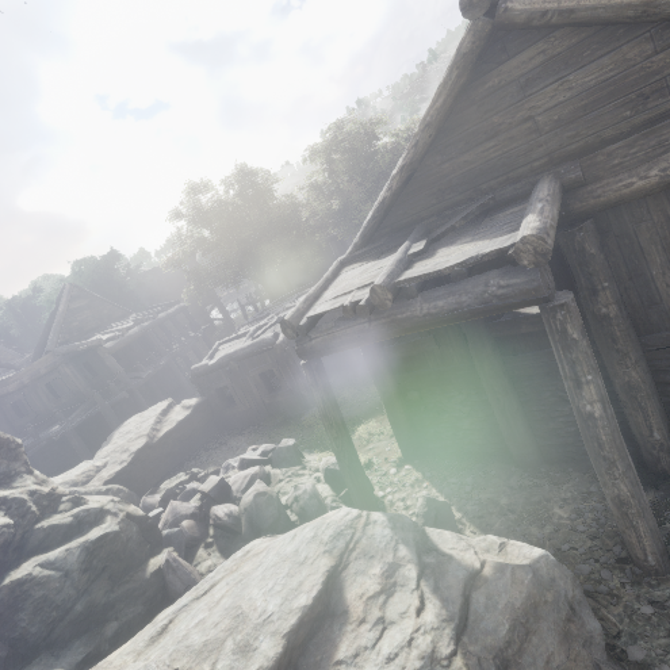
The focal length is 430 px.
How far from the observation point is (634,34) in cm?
555

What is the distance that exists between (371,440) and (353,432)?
3.49 feet

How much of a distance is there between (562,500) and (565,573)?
7.47ft

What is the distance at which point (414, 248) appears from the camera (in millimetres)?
7410

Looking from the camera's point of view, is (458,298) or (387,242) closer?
(458,298)

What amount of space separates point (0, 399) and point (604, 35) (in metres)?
26.8

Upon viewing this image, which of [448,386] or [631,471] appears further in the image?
[448,386]

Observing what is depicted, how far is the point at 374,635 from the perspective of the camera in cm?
517

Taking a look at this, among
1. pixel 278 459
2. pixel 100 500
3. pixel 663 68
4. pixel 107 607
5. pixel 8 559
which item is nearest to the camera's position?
pixel 663 68

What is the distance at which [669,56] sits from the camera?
5.51 meters

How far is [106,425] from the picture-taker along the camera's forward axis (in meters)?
21.2

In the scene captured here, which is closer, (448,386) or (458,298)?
(458,298)

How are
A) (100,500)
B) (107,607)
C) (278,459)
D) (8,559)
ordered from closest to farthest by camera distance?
(8,559) < (107,607) < (100,500) < (278,459)

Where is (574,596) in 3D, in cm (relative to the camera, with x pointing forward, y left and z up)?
(552, -284, -311)

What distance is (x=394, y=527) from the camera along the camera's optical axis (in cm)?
631

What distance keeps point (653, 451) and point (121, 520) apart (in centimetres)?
950

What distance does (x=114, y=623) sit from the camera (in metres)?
7.31

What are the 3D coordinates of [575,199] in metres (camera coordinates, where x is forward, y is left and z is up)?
(6.68, -3.62, 2.06)

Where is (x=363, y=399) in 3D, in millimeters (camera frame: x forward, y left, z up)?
(14940, -919, -2179)

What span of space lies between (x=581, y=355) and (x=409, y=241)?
135 inches

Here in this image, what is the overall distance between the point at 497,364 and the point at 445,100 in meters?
4.67

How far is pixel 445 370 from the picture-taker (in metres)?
9.17

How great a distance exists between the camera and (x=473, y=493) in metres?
8.67
